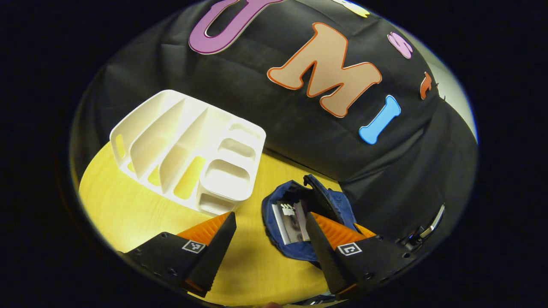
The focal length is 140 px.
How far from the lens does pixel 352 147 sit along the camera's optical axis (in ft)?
1.84

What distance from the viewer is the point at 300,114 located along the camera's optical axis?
44.0 cm

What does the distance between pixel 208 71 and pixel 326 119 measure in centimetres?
44.8

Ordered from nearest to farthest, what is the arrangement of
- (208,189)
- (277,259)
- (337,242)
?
(337,242)
(208,189)
(277,259)

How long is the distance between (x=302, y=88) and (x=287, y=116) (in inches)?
4.97

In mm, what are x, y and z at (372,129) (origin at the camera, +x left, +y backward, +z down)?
(-425, -481, -140)

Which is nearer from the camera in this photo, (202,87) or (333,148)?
(202,87)

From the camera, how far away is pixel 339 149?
57.2 centimetres

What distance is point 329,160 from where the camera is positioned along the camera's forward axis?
0.62 metres

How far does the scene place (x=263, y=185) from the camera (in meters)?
0.48

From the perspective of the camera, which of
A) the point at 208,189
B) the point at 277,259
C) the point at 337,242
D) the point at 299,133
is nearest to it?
the point at 337,242

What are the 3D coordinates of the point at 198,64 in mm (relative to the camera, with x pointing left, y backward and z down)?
(241, -284, -334)

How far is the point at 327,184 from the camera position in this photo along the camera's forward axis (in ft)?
2.47

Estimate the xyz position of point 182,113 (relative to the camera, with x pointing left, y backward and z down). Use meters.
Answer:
(0.273, -0.318, -0.149)

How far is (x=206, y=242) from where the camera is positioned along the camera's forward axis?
0.07 metres

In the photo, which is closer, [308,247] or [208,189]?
[208,189]

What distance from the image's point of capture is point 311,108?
42.1cm

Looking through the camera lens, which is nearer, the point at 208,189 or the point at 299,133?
the point at 208,189

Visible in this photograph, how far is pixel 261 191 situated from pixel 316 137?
1.020 feet

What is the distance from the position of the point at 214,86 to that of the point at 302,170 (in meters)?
0.57

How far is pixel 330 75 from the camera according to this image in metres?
0.32

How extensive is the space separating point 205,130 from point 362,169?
0.80 m

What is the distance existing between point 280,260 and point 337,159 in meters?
0.55
